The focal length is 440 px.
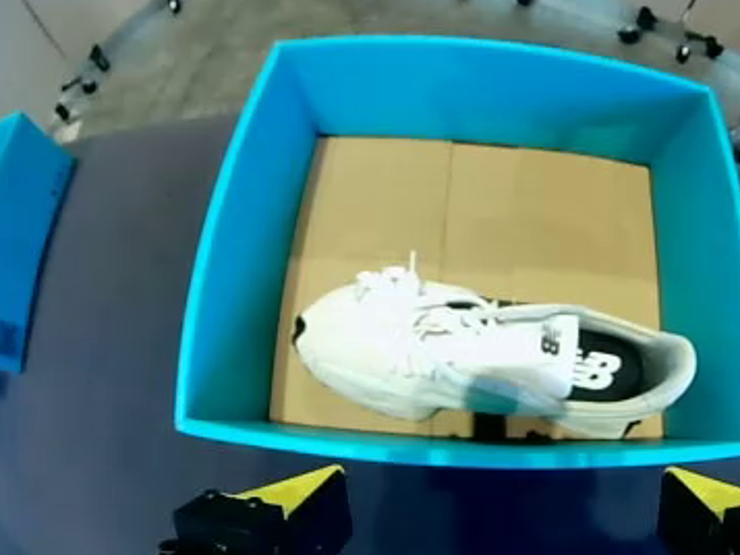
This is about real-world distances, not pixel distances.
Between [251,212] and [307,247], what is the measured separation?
92mm

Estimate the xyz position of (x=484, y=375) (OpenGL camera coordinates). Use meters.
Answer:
(0.069, -0.061, -0.256)

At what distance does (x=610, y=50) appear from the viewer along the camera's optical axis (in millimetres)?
1412

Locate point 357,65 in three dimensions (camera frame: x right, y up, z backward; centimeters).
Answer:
(-2.1, 17.9, -34.3)

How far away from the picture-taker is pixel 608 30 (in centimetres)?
145.2

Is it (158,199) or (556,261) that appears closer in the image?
(556,261)

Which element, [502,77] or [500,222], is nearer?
[502,77]

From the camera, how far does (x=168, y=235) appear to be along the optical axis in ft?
1.499

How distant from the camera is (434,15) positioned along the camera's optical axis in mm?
1569

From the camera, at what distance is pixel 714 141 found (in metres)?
0.257

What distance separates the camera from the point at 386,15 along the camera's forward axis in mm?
1604

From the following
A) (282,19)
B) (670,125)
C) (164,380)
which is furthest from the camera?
(282,19)

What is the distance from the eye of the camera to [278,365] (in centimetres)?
38.2

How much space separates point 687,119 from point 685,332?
0.198 meters

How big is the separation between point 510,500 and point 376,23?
1.773 metres

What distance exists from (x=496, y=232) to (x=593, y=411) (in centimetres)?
19.2

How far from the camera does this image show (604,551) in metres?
0.285

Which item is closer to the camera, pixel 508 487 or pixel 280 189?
pixel 508 487

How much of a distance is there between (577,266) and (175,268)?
0.410 m

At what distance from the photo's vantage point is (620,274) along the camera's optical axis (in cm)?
35.9

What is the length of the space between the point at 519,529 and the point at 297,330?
0.807 ft

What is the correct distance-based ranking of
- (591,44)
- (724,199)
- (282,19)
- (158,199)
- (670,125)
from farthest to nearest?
(282,19) → (591,44) → (158,199) → (670,125) → (724,199)

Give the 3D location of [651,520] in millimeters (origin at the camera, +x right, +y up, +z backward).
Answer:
(238, -220, -284)
